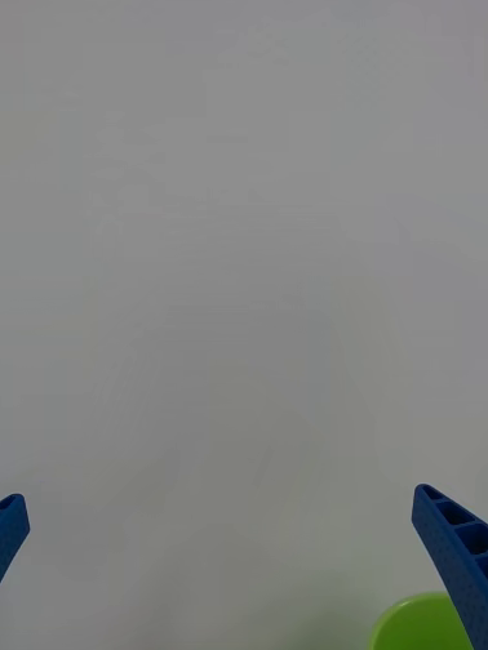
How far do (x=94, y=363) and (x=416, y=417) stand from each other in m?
0.274

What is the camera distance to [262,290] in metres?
0.297

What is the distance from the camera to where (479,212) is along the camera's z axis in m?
0.395

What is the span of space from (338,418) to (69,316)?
0.677 ft

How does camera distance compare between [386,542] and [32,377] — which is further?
[386,542]

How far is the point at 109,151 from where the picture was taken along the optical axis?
9.03 inches

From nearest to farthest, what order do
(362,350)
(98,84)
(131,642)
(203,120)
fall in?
(98,84) < (203,120) < (131,642) < (362,350)

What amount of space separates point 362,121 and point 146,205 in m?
0.147

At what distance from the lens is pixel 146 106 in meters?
0.234

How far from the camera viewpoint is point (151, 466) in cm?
27.4

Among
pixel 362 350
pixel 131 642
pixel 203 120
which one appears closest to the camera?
pixel 203 120

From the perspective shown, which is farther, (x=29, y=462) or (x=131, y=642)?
(x=131, y=642)

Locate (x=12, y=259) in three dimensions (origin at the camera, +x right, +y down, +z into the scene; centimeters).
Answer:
(-9.9, -2.8, 21.6)

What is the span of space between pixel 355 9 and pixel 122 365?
230 millimetres

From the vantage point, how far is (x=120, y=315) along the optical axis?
249 mm

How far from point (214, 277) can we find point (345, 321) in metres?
0.108

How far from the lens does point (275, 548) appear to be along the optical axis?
0.346 meters

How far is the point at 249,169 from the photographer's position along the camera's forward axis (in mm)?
274

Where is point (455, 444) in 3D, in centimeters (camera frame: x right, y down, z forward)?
(18.7, 10.6, 45.0)

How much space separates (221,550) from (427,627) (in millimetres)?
154

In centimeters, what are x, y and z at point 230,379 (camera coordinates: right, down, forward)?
(-0.8, 3.2, 29.7)

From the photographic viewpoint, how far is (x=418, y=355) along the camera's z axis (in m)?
0.393

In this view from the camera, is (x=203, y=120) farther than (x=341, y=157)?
No
